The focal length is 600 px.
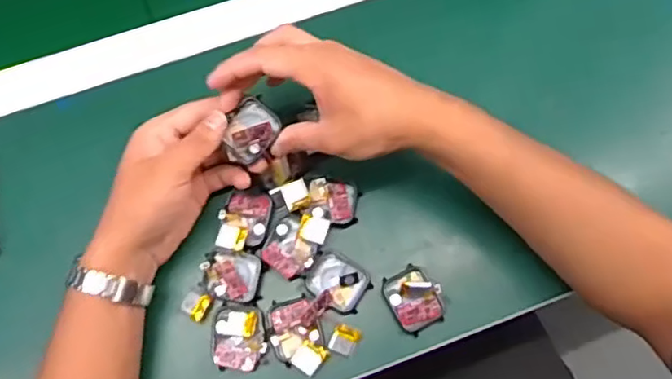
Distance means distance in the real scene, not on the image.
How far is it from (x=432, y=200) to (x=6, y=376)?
366mm

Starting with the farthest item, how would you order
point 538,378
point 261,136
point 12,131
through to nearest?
1. point 538,378
2. point 12,131
3. point 261,136

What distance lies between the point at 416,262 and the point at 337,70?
167 mm

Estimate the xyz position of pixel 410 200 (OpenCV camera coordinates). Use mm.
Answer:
(59, 8, 482)

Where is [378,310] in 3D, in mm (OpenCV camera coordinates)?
(32, 92, 456)

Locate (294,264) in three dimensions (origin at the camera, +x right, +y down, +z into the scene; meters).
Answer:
(-0.031, 0.056, 0.450)

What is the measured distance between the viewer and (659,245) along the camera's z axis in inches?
14.94

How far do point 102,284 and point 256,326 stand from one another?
11.2cm

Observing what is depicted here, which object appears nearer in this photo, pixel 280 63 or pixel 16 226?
pixel 280 63

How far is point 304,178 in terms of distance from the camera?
47.4 centimetres

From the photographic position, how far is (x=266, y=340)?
0.439m

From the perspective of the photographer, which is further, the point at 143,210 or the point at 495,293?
the point at 495,293

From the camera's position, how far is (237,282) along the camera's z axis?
45.4 cm

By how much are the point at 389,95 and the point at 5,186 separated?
0.335m

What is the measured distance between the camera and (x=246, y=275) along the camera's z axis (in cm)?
45.8

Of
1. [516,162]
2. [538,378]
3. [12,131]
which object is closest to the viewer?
[516,162]

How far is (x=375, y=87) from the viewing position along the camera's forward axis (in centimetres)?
38.9

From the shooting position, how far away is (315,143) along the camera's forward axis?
0.414 m

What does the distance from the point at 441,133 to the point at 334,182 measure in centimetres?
11.5

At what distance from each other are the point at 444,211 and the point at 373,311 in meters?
0.098

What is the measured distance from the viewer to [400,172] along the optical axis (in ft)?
1.582

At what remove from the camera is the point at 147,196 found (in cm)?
39.7
